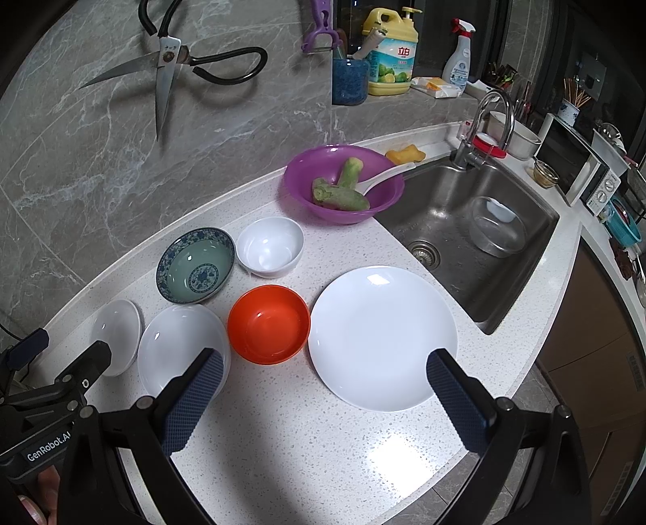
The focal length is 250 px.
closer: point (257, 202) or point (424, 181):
point (257, 202)
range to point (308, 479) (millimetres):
194
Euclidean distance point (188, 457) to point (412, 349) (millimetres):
303
